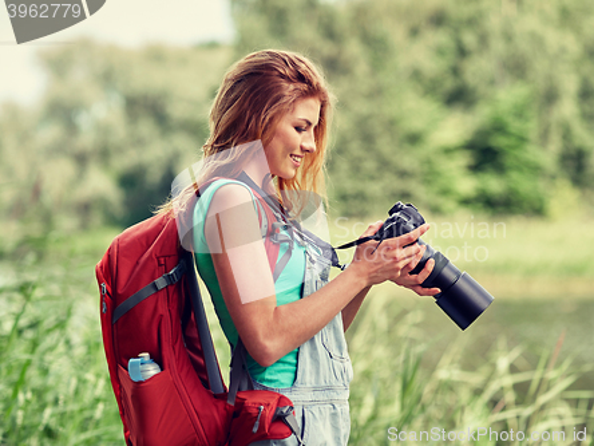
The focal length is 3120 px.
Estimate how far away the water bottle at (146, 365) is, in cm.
561.7
